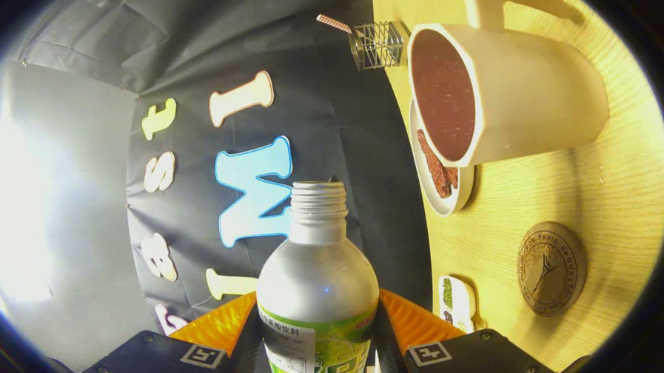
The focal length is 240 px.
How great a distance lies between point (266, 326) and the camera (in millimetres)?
98

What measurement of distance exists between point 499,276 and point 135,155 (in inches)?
54.70

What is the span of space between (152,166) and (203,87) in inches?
17.73

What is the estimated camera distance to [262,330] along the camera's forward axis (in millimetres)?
105

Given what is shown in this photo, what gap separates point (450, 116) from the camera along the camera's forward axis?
0.115 metres

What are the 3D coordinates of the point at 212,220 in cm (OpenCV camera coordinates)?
(-39.6, 12.6, 72.8)

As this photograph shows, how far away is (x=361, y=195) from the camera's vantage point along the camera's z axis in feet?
2.027

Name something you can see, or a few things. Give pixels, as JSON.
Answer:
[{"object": "wire holder", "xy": [378, 46]}, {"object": "table", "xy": [615, 199]}]

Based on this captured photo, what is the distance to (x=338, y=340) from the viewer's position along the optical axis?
9.0 cm

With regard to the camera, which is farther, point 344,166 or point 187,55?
point 187,55

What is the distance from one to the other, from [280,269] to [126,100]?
156.3 cm

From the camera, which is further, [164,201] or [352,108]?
[164,201]

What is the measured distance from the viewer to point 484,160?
8.0 cm

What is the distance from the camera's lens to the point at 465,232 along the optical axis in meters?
0.285

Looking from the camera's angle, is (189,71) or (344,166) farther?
(189,71)

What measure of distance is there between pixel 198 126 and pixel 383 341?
952 millimetres

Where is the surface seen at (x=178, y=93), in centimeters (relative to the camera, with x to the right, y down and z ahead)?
(-69.2, -49.9, 87.5)

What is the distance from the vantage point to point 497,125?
0.218ft
